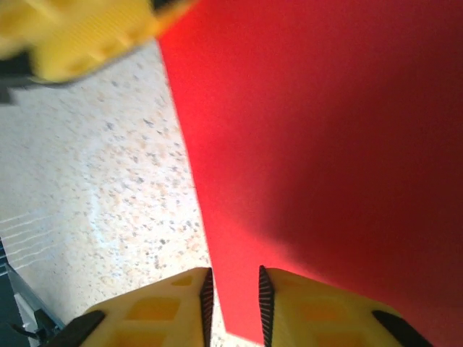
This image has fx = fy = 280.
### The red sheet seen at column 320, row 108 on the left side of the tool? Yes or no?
No.

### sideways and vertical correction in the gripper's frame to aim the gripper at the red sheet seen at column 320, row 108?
The gripper should go 2.5 centimeters right and 5.3 centimeters up.

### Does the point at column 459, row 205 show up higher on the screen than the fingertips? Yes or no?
Yes.

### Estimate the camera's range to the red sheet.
The red sheet sits about 8.3 centimeters away.

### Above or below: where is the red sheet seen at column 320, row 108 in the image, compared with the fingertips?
In the image, the red sheet seen at column 320, row 108 is above the fingertips.

